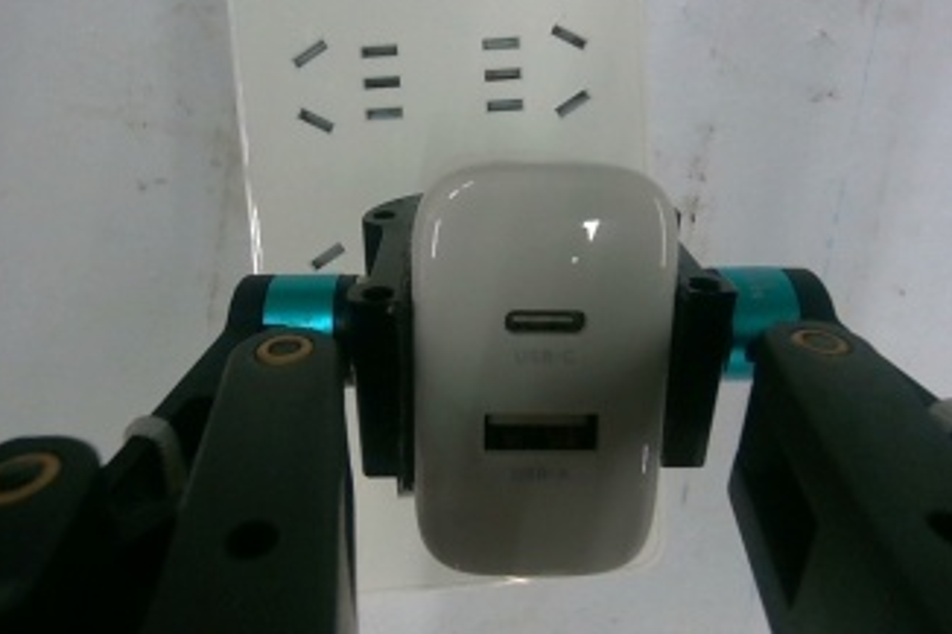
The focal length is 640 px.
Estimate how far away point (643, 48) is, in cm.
13.3
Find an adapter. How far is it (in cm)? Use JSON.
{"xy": [544, 238], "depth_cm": 8.3}
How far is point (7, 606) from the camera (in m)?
0.046
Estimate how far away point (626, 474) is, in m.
0.089
